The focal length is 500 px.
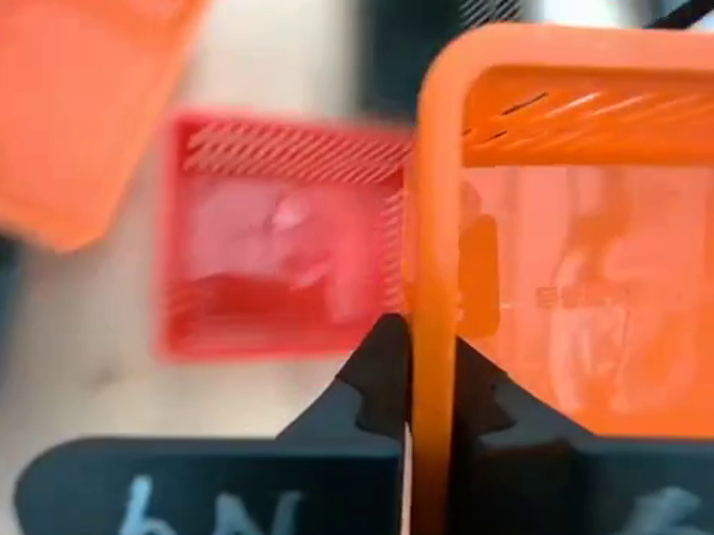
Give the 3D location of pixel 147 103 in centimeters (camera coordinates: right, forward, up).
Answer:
(-11.9, 27.8, 9.3)

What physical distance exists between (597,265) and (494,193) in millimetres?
40

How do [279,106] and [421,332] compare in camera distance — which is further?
[279,106]

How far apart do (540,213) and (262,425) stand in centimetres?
20.4

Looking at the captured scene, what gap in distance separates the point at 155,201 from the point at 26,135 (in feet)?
0.228

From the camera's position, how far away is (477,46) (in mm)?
72

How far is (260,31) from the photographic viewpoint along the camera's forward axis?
1.030 ft

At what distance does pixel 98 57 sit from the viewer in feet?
0.885

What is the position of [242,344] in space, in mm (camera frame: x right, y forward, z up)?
(-66, 283, -44)

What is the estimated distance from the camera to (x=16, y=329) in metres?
0.238

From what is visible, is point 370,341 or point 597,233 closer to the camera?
point 370,341

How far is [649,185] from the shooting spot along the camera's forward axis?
0.153m

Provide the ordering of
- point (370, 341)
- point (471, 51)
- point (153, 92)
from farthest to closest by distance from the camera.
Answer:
point (153, 92) → point (370, 341) → point (471, 51)

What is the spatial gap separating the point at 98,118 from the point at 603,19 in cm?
43.7

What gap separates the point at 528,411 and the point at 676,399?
0.400 ft

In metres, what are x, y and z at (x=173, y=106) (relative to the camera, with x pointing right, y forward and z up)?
(-0.106, 0.284, 0.093)

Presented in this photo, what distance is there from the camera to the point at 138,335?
26.1 centimetres

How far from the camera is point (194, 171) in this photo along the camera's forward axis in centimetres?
28.5

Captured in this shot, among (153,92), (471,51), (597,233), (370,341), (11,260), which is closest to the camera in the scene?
(471,51)

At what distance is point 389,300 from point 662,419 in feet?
0.611

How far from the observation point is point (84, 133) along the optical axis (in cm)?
26.2

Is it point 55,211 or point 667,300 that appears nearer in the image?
point 667,300

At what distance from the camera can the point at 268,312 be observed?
0.961ft
